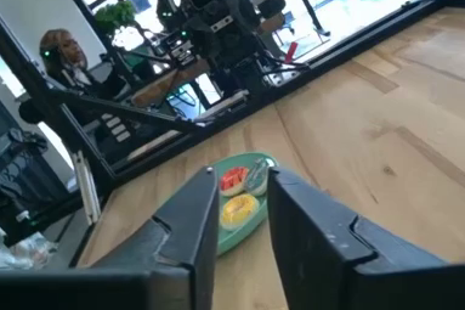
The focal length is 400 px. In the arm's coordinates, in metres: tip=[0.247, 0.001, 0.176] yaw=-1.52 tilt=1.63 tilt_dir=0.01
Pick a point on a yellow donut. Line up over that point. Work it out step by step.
Yellow donut: pixel (239, 209)
Where the gripper would land: below the image
Offset right in the image: about -0.076 m
Offset up in the image: about 0.302 m
Image right, in the arm's axes = (cos(yaw), sin(yaw)) = (cos(-1.52), sin(-1.52)) = (0.051, -0.999)
Image up, in the arm's axes = (-sin(yaw), cos(yaw)) = (0.999, 0.051)
Move = offset right * image right + offset up * image up = -0.076 * (0.051, -0.999) + 0.302 * (0.999, 0.051) = (0.298, 0.091) m
Goal = tip + move = (0.247, 0.001) + (0.298, 0.091) = (0.545, 0.092) m
Length of the move = sqrt(0.298^2 + 0.091^2) = 0.312 m
Lined up before the move (within 0.02 m)? 0.312 >= 0.02, so no
